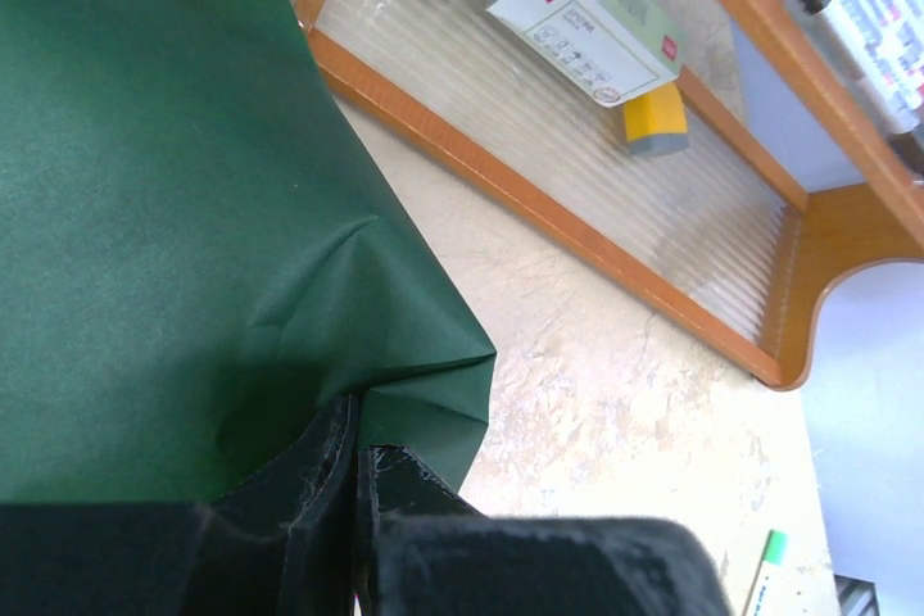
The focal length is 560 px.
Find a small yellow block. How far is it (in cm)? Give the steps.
Pixel: (652, 118)
Opposite edges: (624, 127), (686, 115)
Size in the image = sqrt((686 - 624)**2 + (127 - 115)**2) = 63 px
Physical size ~ 4.5 cm
Distance = focal length * physical size / size in the image = 560 * 4.5 / 63 = 40.0 cm
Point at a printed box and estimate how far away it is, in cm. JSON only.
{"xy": [594, 31], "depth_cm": 31.4}
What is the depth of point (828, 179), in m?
0.505
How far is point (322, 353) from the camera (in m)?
0.160
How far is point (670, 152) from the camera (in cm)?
39.9
